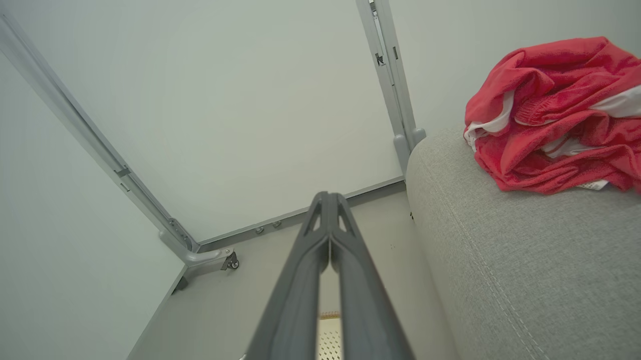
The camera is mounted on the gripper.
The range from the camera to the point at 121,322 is 68.3 cm.
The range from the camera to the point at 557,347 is 17.3 cm.
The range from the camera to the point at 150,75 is 73.9 cm.
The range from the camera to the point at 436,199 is 37.3 cm.
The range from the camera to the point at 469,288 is 26.0 cm.
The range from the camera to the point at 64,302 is 58.2 cm.
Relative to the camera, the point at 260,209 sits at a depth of 98.7 cm.
